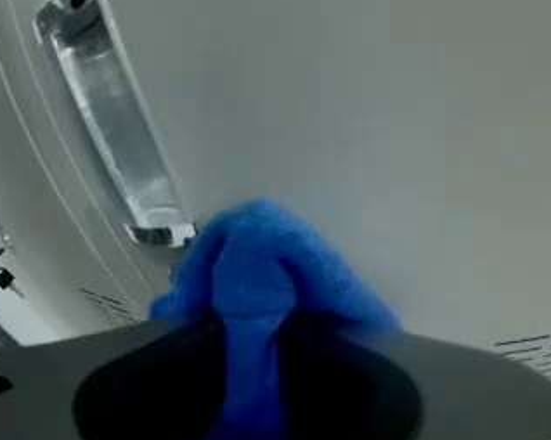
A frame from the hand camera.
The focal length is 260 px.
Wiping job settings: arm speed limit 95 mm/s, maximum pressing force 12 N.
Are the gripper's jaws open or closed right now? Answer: The gripper is closed on a bunched-up piece of material.
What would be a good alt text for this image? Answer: A gripper presses a blue cloth to a pale panel near a shiny handle.
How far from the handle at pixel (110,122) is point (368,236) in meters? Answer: 0.106
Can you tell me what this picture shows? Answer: A gripper with dark fingertips holds a blue cloth against a smooth grey-white surface, with a shiny handle-like fitting at the upper left.
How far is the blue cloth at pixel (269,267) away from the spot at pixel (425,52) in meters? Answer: 0.081
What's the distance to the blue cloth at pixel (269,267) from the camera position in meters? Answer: 0.095
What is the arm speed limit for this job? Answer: 95 mm/s
